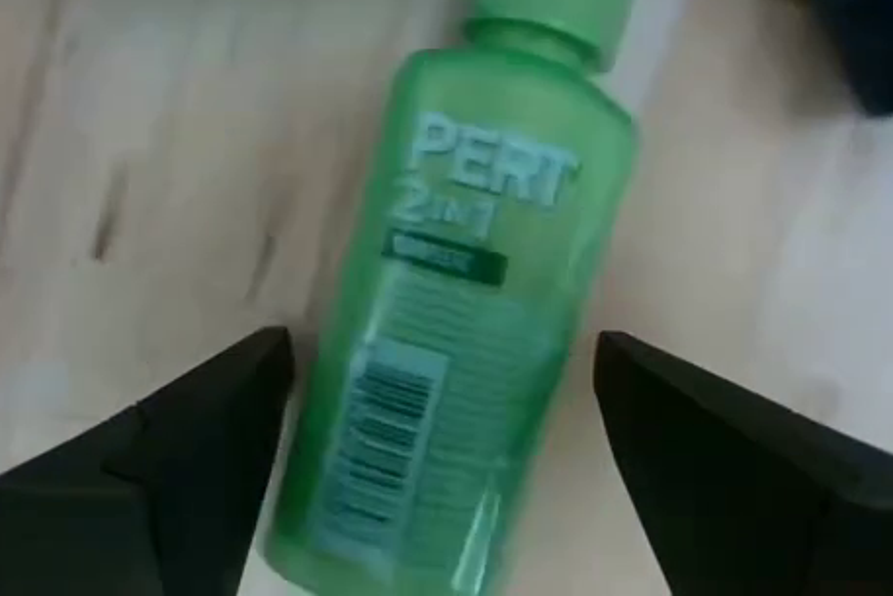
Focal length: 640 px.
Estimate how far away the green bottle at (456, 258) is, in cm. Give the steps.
Real size ≈ 3.3 cm
Endpoints: (355, 229), (587, 297)
Size in pixels = √((587 - 355)² + (297 - 229)²) = 242 px
Distance from the camera = focal length × real size / size in pixels = 640 × 3.3 / 242 = 8.7 cm
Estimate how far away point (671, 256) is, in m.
0.112
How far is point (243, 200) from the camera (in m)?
0.106
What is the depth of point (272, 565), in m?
0.090
